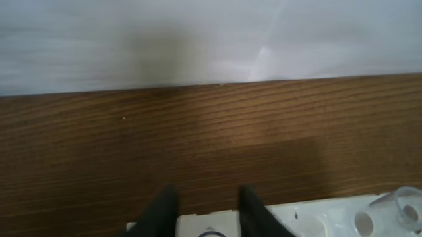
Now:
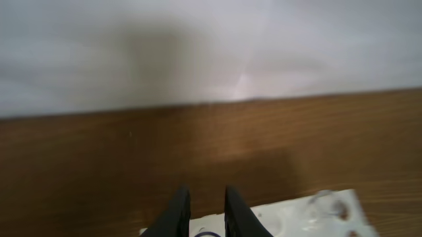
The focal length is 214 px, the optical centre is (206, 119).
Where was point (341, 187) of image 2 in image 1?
[386, 187]
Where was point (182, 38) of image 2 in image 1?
out of view
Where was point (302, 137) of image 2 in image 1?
[333, 126]
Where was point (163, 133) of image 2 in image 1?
[163, 118]
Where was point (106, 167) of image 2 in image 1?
[93, 158]
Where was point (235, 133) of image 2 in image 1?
[250, 120]
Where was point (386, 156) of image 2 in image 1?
out of view
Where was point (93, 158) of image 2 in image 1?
[78, 147]
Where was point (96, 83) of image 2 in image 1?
[79, 51]
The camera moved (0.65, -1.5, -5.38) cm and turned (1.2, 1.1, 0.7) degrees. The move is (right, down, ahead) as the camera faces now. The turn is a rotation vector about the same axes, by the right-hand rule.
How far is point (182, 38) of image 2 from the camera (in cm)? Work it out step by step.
Match in image 1: out of view, so can't triangulate
Estimated depth ≈ 20.8 cm
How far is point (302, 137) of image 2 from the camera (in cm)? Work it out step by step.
Match in image 1: (333, 126)
Lens distortion: small
Without the rotation = (333, 126) rotated by (-1.2, -1.1, -0.7) degrees = (328, 129)
Disparity in x = 328 - 302 = 26 px
Pixels from centre = 328 - 206 = 122 px
Depth = (focal length × move right - pixels from centre × move ahead) / disparity = (214 × 0.65 - 122 × (-5.38)) / 26 = (139.1 - (-656.36)) / 26 = 795.46 / 26 = 30.6 cm
